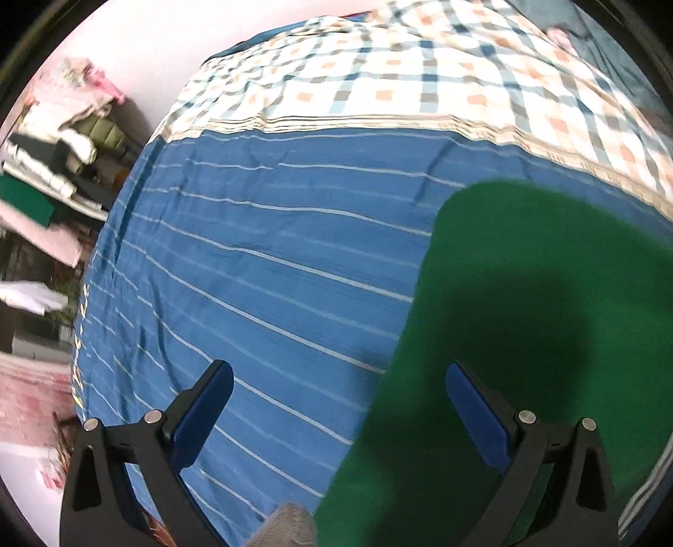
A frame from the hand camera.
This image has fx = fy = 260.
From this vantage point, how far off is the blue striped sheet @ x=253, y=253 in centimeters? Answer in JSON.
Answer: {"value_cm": 27.8}
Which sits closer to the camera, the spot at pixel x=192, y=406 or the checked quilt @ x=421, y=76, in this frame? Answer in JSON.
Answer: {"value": "spot at pixel x=192, y=406"}
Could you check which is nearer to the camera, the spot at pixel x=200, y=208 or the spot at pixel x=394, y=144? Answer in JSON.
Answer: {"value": "spot at pixel x=394, y=144"}
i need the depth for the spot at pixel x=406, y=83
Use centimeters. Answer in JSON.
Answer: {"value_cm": 30.6}
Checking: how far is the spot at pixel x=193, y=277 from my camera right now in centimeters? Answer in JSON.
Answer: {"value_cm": 29.4}
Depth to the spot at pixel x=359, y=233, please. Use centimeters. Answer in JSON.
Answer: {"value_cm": 24.9}
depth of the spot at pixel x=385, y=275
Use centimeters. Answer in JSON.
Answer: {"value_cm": 22.8}
